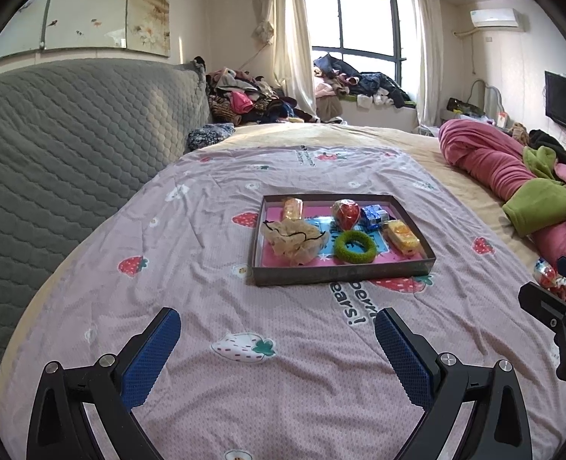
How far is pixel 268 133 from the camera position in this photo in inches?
51.36

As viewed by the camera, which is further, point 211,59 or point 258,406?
point 211,59

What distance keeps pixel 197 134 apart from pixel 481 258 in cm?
136.2

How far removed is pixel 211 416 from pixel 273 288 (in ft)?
0.668

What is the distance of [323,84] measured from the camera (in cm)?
231.6

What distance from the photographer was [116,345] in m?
0.227

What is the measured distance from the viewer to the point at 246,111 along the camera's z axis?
1.605 meters

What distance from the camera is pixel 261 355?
0.785ft

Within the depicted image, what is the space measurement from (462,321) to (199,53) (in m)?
2.754

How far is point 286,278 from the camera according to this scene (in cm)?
34.1

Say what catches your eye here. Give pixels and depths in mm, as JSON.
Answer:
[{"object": "strawberry-print sheet", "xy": [208, 286], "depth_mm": 336}]

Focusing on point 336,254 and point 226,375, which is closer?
point 226,375

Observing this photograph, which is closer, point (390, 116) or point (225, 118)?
point (225, 118)

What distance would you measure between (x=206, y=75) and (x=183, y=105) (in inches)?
37.11

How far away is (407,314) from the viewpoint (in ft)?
0.892

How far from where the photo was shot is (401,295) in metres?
0.308

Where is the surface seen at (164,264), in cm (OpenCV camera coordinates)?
(-20.9, 5.8, 37.4)

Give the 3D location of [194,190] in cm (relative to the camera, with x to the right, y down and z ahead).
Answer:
(-25.0, -11.4, 62.1)
